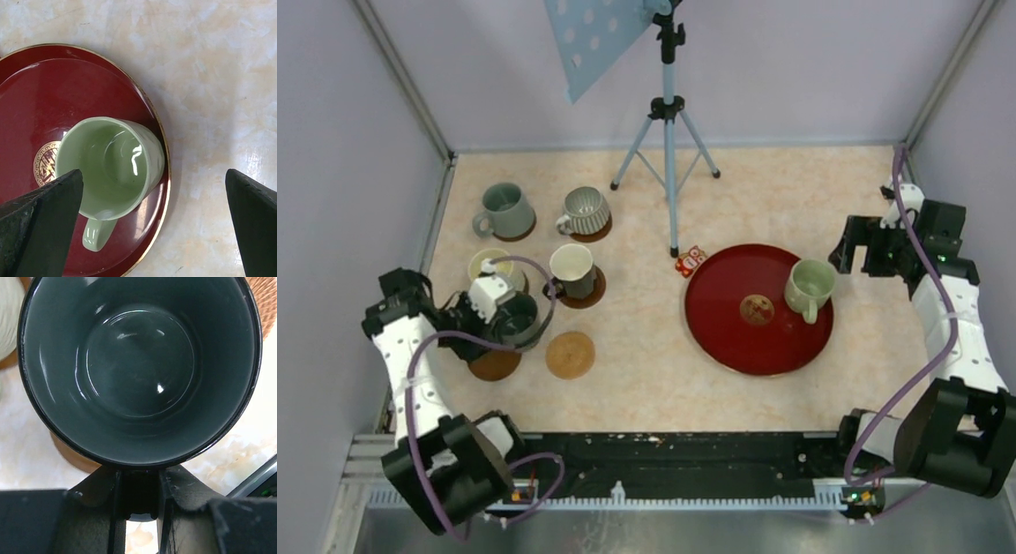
Q1. Question for the scene: gripper goes 10 cm ahead in its facing direction — is the red tray at (2,115) still beyond it? (yes/no)
A1. Yes.

Q2. From the tips of the fingers, how far forward along the approach axis is the pale green cup at (109,164) (centimetres)? Round it.
A2. Approximately 9 cm.

Q3. What lateral offset do the fingertips have to make up to be aligned with the red tray at (2,115) (centimetres)? Round it.
A3. Should be 21 cm to the left.

Q4. how far is the pale green cup at (109,164) off the gripper centerline, left or right (centimetres)? Round it.
A4. Estimate: 6 cm to the left.

